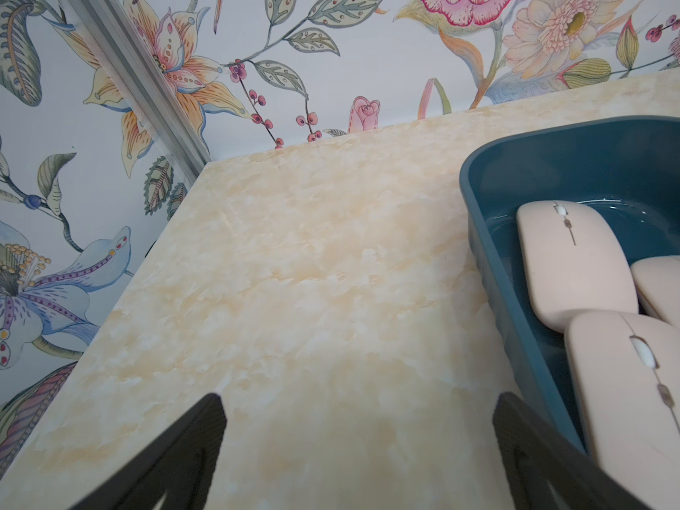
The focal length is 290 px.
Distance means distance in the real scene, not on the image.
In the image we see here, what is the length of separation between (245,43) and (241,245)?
0.832ft

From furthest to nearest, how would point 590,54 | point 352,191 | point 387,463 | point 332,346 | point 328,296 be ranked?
point 590,54 > point 352,191 > point 328,296 > point 332,346 > point 387,463

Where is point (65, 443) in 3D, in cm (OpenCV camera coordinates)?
(-18.6, 12.0, 21.2)

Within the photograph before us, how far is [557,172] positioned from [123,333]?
0.384 metres

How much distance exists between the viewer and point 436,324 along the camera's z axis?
19.6cm

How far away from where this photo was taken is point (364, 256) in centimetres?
25.3

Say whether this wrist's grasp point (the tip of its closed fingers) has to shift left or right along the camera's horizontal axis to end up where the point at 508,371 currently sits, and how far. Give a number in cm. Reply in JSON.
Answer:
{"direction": "right", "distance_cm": 9.3}

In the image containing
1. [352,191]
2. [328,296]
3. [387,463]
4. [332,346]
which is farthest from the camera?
[352,191]

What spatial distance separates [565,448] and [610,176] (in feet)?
0.757

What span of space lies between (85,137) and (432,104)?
43.0 cm

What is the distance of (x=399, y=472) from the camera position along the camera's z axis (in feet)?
0.491

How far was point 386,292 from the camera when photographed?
8.79 inches

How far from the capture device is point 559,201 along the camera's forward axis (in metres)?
0.213

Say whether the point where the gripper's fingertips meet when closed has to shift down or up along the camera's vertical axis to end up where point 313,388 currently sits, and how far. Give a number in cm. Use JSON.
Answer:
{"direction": "down", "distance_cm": 3.3}

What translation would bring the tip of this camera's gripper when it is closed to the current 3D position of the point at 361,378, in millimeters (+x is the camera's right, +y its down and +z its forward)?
(7, 26, 90)

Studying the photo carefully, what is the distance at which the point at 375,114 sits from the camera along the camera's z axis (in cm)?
42.1

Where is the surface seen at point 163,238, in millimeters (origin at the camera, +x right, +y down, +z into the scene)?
(-204, -19, 349)

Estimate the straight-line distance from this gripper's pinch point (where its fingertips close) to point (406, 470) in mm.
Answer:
83

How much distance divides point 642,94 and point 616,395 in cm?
38.9

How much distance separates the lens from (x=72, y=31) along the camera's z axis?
1.080ft

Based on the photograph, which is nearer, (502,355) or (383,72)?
(502,355)

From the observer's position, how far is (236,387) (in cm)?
20.5

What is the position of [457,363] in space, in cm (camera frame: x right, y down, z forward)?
(7.5, 6.4, 17.6)

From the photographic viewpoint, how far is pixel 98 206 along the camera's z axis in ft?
1.119

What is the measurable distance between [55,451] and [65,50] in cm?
35.7

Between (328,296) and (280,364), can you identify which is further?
(328,296)

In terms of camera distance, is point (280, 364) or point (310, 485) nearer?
point (310, 485)
